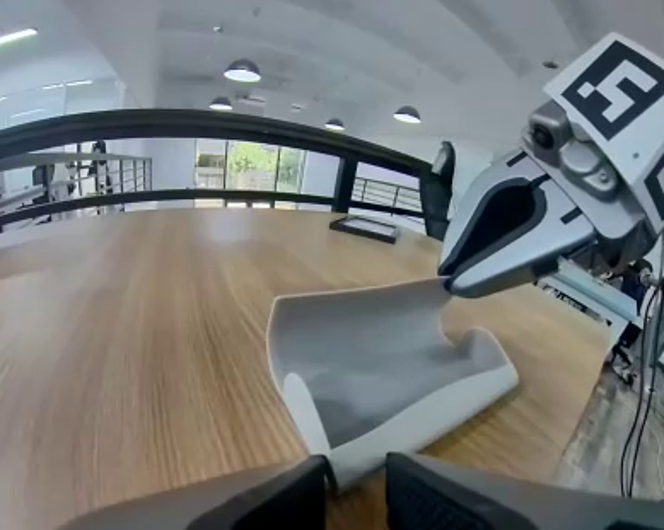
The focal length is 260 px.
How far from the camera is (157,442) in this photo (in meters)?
0.091

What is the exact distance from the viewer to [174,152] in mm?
5416

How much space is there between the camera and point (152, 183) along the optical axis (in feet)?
17.817

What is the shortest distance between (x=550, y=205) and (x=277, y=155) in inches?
271.99

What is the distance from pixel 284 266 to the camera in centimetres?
33.0

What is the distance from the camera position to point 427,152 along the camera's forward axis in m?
5.568

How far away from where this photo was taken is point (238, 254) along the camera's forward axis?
35.2 centimetres

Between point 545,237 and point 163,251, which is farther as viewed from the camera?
point 163,251

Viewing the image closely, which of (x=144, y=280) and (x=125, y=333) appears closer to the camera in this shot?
(x=125, y=333)

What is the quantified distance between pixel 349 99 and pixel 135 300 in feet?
24.629

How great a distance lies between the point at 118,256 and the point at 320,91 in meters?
7.105

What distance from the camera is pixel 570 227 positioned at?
0.124 meters

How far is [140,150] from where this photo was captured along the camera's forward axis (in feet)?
15.811

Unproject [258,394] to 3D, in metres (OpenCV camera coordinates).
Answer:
(-0.043, 0.072, 0.131)

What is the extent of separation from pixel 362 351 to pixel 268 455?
3.14 inches

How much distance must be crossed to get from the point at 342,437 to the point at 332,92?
291.92 inches

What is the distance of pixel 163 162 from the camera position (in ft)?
17.654

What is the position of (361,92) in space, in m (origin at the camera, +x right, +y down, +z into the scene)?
(0.657, -4.363, 6.161)

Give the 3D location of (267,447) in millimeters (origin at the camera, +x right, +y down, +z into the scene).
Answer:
(-32, 84, 99)

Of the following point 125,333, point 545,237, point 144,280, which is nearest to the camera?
point 545,237

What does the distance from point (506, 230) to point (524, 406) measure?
5.53 inches

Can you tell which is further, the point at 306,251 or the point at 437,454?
the point at 306,251

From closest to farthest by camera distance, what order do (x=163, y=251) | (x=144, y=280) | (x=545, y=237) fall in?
(x=545, y=237) < (x=144, y=280) < (x=163, y=251)
